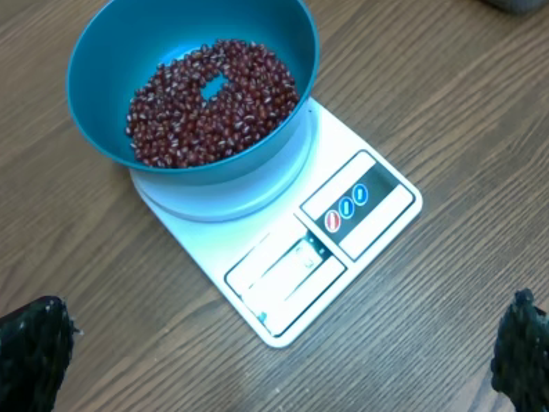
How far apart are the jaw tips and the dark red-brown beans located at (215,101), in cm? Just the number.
26.7

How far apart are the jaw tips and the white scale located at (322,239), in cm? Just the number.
22.5

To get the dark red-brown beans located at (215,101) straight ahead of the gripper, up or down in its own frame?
down

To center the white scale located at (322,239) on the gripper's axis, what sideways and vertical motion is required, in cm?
right by 2.3, down by 11.6

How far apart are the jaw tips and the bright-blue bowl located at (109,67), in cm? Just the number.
28.9

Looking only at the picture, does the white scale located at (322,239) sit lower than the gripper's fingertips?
no

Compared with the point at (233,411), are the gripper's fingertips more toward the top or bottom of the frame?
top

